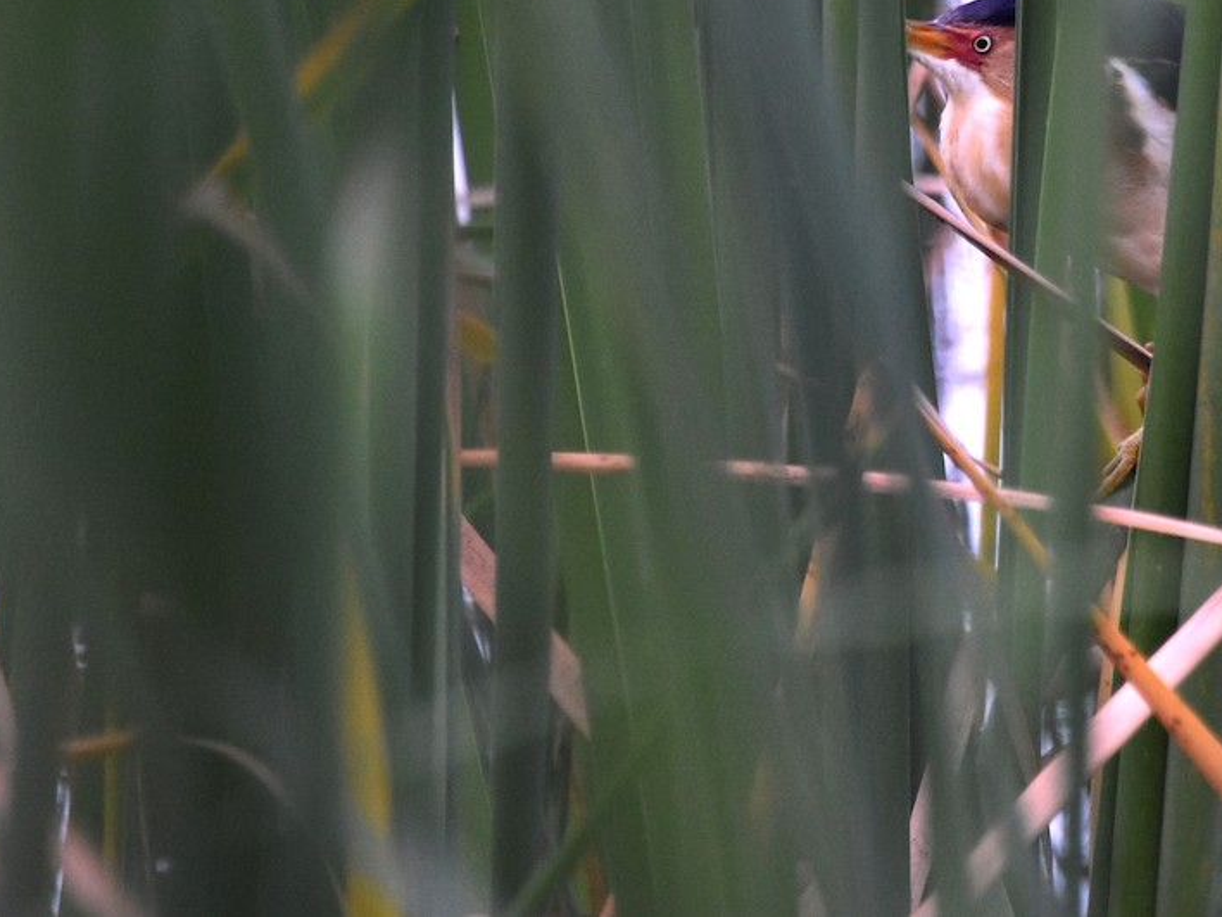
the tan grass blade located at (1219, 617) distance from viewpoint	150 centimetres
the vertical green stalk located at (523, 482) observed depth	127 centimetres
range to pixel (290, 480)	112 centimetres
